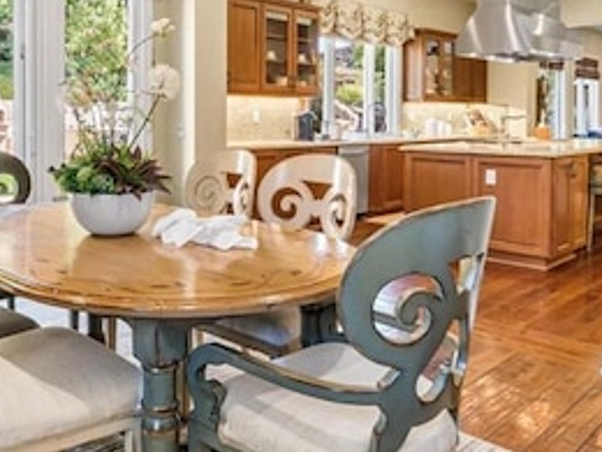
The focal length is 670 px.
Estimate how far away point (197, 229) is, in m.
2.077
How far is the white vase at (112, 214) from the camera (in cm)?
215.2
